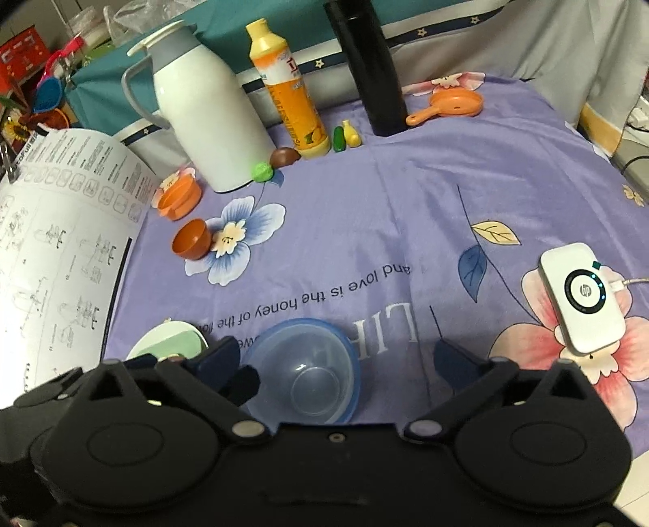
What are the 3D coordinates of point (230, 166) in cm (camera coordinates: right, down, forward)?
(-17.5, -16.9, 46.2)

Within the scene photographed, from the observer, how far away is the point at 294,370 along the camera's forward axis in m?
0.261

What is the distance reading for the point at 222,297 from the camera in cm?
34.8

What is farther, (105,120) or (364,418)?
(105,120)

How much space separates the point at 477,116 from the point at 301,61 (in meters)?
0.309

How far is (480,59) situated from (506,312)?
1.555 feet

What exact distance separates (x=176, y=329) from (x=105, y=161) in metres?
0.487

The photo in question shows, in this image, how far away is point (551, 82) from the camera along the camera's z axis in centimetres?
38.6

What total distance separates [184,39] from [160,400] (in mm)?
487

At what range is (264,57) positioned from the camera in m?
0.323

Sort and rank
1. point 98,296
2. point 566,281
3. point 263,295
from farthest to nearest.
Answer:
point 98,296
point 263,295
point 566,281

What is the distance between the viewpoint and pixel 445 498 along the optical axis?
0.118ft

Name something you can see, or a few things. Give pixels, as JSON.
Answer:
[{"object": "clear bowl", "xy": [308, 377]}, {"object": "printed sheet", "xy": [53, 260]}]

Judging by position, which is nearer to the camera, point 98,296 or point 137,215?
point 98,296

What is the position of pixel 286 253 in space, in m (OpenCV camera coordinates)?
(-0.058, -0.016, 0.354)

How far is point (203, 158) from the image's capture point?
44.6cm

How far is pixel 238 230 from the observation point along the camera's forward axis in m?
0.416

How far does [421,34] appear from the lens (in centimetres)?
35.6
